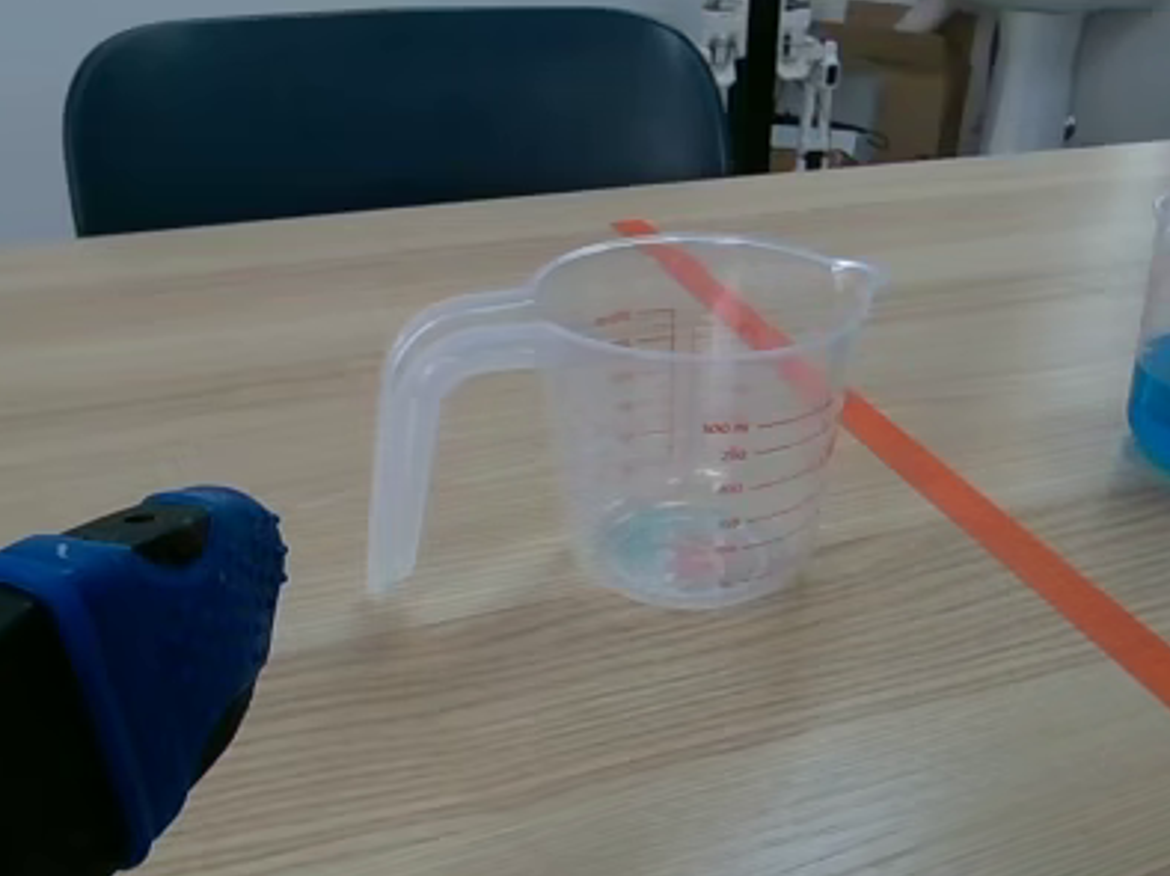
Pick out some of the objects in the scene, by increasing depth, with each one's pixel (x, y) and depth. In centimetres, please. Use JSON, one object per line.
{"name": "clear plastic measuring cup", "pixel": [696, 384], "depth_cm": 28.1}
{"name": "black chair", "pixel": [236, 120], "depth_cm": 73.6}
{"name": "cardboard box", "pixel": [925, 78], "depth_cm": 257.1}

